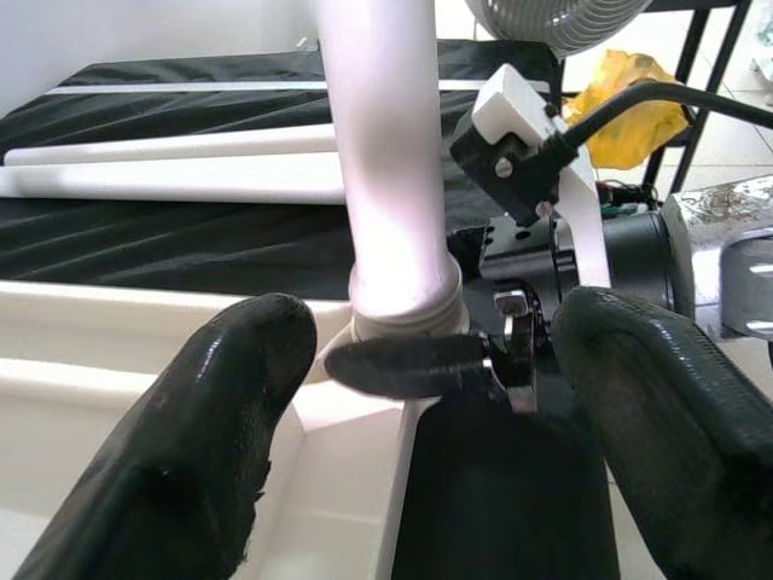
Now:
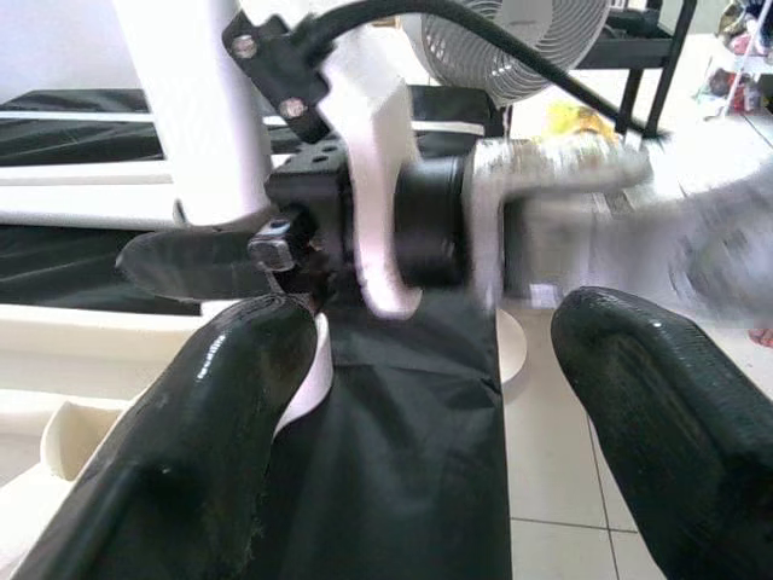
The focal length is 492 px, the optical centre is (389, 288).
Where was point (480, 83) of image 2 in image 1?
[538, 35]
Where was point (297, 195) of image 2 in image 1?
moved
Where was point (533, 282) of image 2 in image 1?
moved
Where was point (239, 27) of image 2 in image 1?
moved
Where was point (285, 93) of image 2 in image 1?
moved
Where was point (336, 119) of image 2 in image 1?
moved
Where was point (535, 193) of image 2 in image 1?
moved
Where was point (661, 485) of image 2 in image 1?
on the gripper
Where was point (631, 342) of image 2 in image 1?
on the gripper
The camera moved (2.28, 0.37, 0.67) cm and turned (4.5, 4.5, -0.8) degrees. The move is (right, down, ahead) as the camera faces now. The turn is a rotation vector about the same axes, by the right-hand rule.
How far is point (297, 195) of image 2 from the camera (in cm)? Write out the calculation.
Match in image 1: it moved, so can't triangulate
Depth by eye: about 14.1 cm
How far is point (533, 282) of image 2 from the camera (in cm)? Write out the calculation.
Match in image 1: it moved, so can't triangulate
Depth by eye: about 14.4 cm
